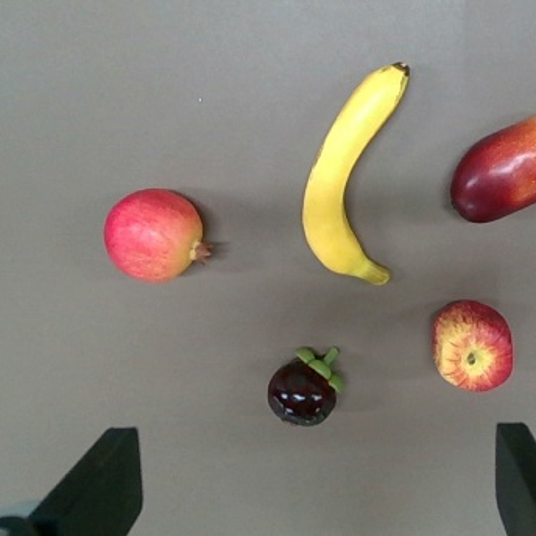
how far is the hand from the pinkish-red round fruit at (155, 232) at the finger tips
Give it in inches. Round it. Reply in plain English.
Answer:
From the fingertips, the distance to the pinkish-red round fruit at (155, 232) comes to 14 inches.
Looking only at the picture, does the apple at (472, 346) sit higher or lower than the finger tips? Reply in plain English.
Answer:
The apple at (472, 346) is higher in the picture.
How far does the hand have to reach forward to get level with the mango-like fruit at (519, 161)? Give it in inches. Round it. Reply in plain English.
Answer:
The mango-like fruit at (519, 161) lies ahead of the gripper tips, along the gripper axis, by 12 inches.
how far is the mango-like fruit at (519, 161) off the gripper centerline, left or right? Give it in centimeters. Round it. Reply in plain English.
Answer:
Lining my fingers up with the mango-like fruit at (519, 161) takes a sideways move of 13 centimeters right.
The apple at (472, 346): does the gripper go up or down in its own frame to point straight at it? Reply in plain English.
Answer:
In the gripper's frame, pointing straight at the apple at (472, 346) requires the gripper to move down.
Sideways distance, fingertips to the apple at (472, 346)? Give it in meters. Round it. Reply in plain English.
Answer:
The side-to-side move that centers the gripper on the apple at (472, 346) is 0.10 meters right.
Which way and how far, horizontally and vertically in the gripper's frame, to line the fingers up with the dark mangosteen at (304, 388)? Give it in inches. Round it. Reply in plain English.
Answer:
To center the dark mangosteen at (304, 388) on the tool axis, the gripper moves 2 inches left and 5 inches down.
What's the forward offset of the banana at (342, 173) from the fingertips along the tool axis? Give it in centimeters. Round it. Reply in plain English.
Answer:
The approach-axis offset between the TCP and the banana at (342, 173) is 33 centimeters.
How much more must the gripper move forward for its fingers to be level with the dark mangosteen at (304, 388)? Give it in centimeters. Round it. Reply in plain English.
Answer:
Only counting the approach direction, the dark mangosteen at (304, 388) is forward of the fingertip plane by 35 centimeters.
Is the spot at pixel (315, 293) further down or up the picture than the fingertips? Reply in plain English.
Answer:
In the picture, the spot at pixel (315, 293) appears further up.
